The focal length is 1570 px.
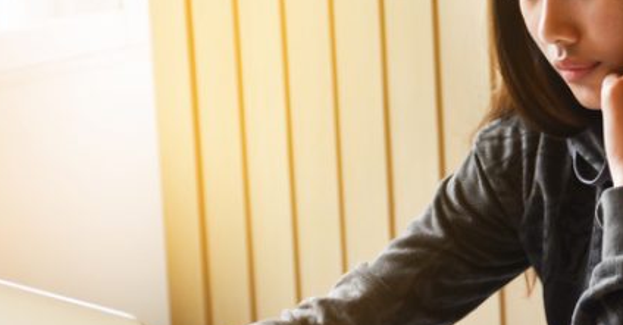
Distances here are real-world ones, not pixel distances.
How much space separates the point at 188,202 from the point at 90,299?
0.29 m

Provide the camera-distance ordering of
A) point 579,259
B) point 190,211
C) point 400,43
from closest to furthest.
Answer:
point 579,259 → point 400,43 → point 190,211

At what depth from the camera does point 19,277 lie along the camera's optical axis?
3165mm

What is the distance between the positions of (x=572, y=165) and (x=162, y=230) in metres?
1.90

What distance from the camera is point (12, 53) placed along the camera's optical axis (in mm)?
3052

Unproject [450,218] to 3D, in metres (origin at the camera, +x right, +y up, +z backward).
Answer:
(0.15, -0.06, -1.73)

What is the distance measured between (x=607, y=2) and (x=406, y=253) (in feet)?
1.29

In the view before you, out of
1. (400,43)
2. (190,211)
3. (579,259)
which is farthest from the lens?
(190,211)

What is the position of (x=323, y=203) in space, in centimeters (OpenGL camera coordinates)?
(2, -8, -311)

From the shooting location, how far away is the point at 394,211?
2984 mm

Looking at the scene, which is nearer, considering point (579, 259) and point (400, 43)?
point (579, 259)

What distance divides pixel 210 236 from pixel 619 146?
2.00 meters

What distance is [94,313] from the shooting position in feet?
3.84

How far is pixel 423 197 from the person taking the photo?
292cm

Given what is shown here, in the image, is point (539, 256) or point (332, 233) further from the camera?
point (332, 233)

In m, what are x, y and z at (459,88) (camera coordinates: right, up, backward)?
(0.27, 0.13, -2.81)

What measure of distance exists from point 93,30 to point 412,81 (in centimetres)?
73

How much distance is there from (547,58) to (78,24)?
1747 mm

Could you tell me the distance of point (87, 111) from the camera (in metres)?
3.24

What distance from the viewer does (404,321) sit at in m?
1.70

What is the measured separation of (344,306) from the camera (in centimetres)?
170

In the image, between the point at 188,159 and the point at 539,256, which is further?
the point at 188,159

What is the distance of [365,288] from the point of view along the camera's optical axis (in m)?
1.71
